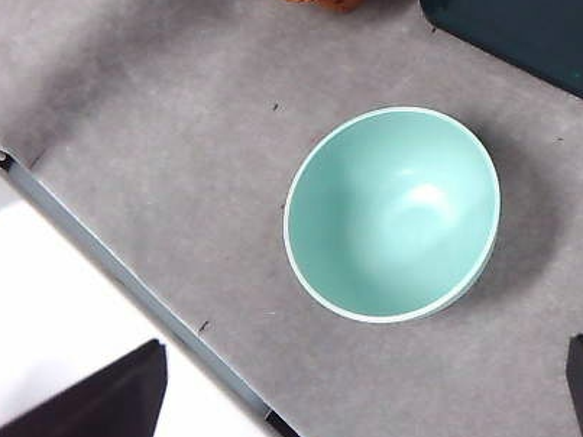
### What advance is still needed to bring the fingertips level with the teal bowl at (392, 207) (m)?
Approx. 0.264 meters.

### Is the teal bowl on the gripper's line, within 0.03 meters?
No.

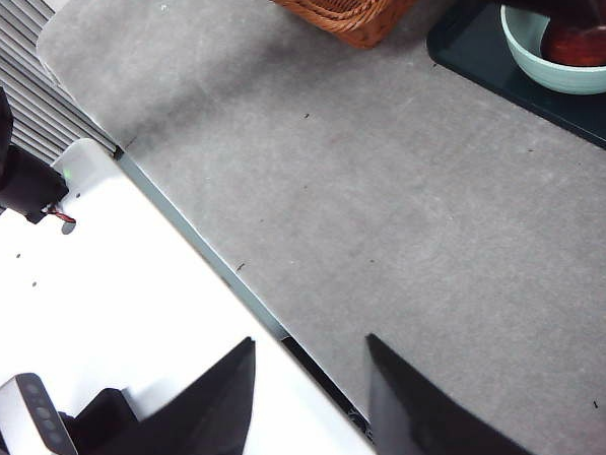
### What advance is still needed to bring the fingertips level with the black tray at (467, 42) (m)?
Approx. 0.329 meters.

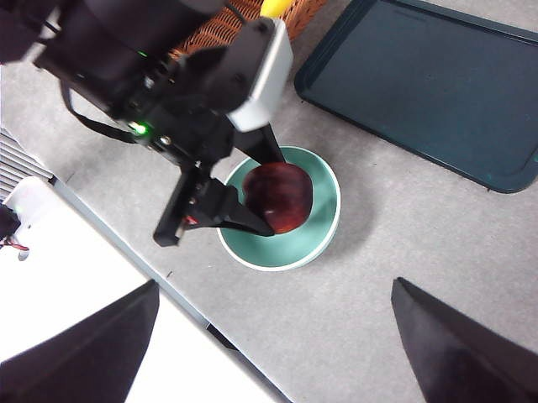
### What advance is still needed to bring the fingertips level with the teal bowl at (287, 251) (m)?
Approx. 0.209 meters.

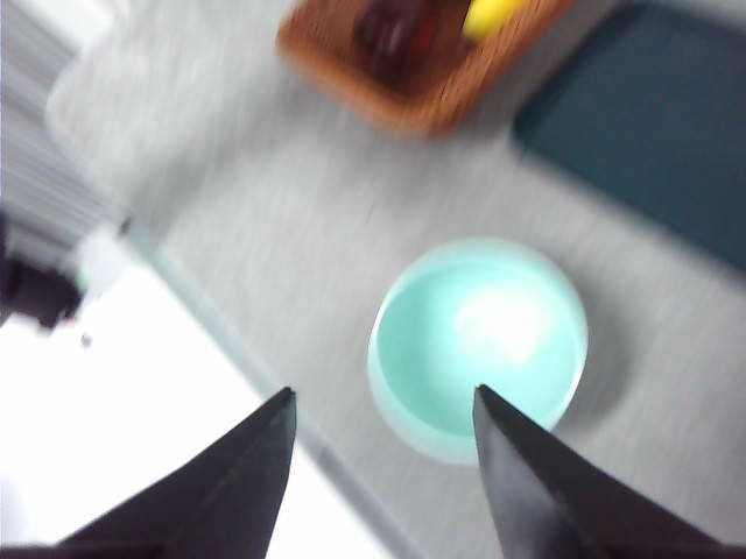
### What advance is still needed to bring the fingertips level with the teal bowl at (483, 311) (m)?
Approx. 0.217 meters.

